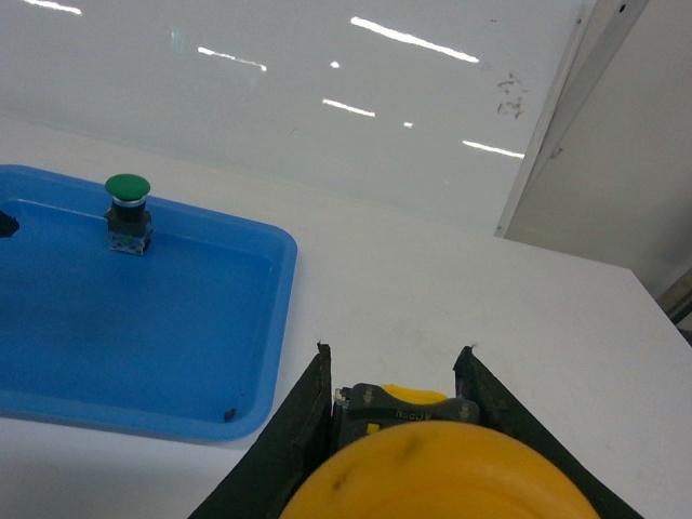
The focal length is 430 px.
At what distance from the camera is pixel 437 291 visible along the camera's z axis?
55.2 centimetres

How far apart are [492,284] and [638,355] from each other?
21.1 cm

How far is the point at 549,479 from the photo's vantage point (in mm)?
65

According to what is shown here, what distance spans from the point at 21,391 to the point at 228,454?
6.17 inches

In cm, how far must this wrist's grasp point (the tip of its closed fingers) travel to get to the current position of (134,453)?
28.2

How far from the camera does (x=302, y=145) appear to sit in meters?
0.62

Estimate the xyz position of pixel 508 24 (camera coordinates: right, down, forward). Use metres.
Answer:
(0.212, -0.342, 0.593)

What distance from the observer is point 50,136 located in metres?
0.56

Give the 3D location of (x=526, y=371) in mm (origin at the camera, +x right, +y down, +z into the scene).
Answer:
(194, 112, 492)

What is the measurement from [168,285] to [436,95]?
0.45m

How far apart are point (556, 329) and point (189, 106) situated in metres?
0.57

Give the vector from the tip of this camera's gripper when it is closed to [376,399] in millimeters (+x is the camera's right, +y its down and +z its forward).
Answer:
(-4, 3, -13)

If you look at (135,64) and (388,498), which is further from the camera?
(135,64)

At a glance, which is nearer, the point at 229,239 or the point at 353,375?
the point at 353,375

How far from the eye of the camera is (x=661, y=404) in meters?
0.52

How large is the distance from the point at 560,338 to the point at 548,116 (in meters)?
0.34

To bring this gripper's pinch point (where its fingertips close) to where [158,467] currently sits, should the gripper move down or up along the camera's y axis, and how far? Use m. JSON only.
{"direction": "down", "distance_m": 0.114}

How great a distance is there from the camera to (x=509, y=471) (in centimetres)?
7.0

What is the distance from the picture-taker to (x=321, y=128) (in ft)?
2.02

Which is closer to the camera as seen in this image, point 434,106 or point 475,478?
point 475,478

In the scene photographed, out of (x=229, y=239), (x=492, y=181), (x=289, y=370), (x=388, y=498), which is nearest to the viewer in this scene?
(x=388, y=498)

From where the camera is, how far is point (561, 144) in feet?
2.20

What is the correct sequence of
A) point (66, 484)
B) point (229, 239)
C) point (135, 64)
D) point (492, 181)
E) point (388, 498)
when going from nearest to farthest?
point (388, 498) → point (66, 484) → point (229, 239) → point (135, 64) → point (492, 181)

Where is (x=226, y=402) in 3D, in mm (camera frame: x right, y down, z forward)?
(-104, 107, 355)

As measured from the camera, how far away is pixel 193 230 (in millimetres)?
478

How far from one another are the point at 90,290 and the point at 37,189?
0.14 meters

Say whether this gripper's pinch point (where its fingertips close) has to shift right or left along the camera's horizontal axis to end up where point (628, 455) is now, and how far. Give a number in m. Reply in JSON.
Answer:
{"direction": "right", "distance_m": 0.270}
